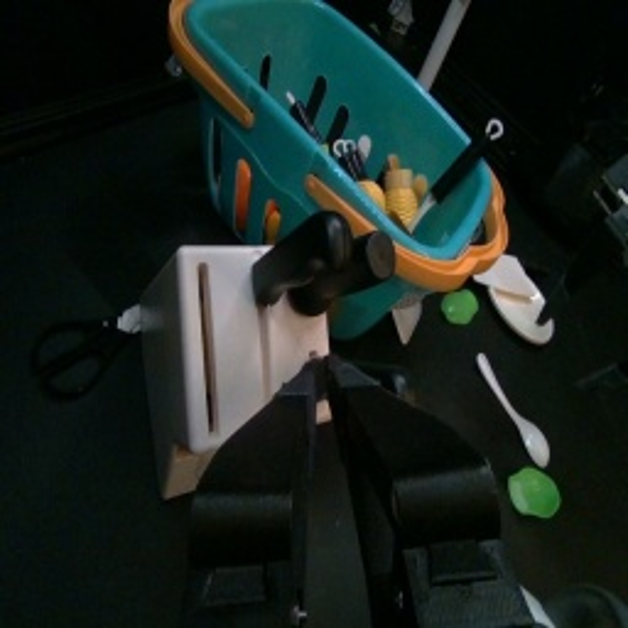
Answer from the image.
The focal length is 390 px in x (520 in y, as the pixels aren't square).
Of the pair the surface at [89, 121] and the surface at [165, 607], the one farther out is the surface at [89, 121].
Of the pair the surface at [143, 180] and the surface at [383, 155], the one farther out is the surface at [383, 155].
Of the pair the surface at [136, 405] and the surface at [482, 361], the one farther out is the surface at [482, 361].
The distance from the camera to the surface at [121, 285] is 299 millimeters.
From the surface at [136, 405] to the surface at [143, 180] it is 174 millimeters.
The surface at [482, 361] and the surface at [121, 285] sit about 355 millimeters from each other.
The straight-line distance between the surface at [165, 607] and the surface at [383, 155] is 357 millimeters.
